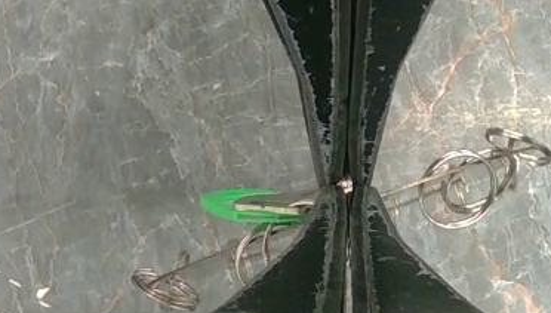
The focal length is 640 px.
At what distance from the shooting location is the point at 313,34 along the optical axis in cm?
11.0

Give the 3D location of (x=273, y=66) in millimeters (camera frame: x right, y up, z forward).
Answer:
(0, 56, 399)

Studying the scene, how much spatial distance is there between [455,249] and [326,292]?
0.984 ft

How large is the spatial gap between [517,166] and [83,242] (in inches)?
10.32

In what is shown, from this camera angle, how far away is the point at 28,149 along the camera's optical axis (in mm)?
412

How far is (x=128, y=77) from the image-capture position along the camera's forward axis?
0.410 meters

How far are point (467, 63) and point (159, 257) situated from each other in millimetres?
219

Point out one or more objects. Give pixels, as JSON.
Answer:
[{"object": "keyring", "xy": [458, 184]}]

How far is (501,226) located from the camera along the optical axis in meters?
0.368

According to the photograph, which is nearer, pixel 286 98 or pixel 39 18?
pixel 286 98

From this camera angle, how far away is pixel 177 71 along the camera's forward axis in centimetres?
40.7

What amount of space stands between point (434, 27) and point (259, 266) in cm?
18.0

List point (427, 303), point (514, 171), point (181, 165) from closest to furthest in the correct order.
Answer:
point (427, 303) < point (514, 171) < point (181, 165)

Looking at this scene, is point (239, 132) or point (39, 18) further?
point (39, 18)

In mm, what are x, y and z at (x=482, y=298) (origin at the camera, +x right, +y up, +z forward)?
(120, -83, 364)

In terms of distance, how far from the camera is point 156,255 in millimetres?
392

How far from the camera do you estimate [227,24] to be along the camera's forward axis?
40.7cm

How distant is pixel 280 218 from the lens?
1.264 feet
